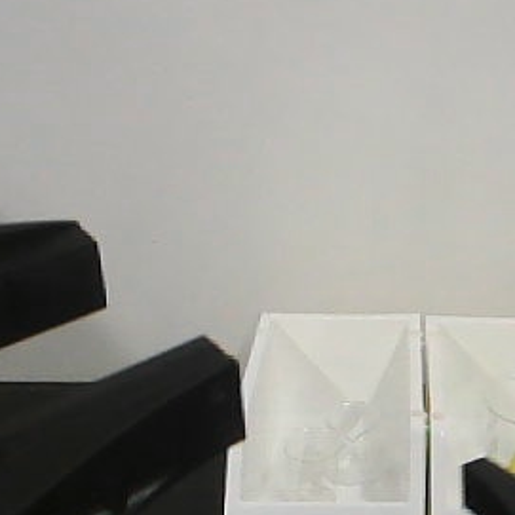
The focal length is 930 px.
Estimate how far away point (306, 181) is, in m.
0.908
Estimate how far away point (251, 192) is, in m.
0.914
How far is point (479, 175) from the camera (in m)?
0.906
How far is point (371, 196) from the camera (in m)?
0.917
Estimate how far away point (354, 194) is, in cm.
91.7
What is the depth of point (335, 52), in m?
0.859
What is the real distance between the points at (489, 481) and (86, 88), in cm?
68.1
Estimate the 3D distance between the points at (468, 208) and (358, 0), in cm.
22.3
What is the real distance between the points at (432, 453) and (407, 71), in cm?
35.9
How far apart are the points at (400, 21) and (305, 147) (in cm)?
14.8
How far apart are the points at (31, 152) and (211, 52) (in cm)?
20.8
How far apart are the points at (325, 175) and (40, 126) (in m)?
0.276
